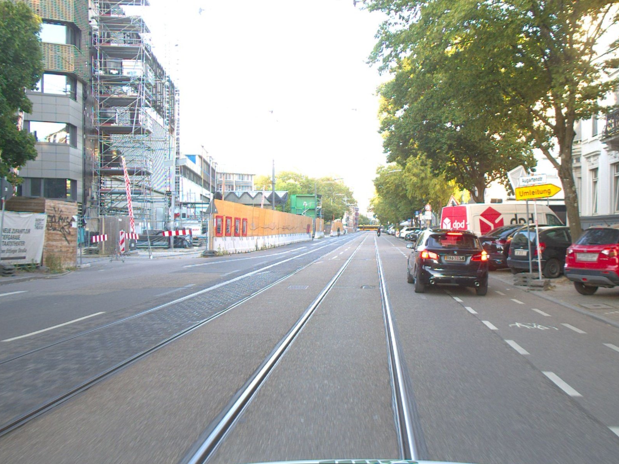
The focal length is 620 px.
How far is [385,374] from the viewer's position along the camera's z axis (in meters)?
6.60

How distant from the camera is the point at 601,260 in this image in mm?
13545

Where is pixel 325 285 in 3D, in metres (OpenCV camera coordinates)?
(0.43, 1.37, 16.85)

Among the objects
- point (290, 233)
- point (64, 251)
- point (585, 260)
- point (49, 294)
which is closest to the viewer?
point (585, 260)

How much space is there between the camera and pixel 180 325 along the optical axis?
9.90 meters

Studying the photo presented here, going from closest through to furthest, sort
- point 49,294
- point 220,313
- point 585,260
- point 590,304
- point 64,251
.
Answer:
point 220,313, point 590,304, point 585,260, point 49,294, point 64,251

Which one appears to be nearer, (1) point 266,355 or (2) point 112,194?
(1) point 266,355

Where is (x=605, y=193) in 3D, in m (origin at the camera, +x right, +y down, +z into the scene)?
(13.92, -1.73, 28.82)

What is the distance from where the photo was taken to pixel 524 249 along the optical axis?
20311 mm

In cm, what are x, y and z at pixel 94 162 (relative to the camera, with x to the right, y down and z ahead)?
(-1545, -475, 4573)

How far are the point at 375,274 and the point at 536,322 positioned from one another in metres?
9.87

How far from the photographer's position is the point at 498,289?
649 inches

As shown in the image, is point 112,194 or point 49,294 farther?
point 112,194

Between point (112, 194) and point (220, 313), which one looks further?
point (112, 194)

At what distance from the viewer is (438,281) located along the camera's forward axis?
49.4 feet

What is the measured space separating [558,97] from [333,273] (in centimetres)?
924

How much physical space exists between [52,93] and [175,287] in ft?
97.2

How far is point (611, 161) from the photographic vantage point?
2807 cm

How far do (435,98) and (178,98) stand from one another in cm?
2368

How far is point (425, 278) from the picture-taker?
49.9 feet

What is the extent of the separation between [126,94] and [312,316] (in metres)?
38.4

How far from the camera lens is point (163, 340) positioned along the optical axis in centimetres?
859

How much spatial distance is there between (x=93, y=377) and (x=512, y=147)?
26.8m
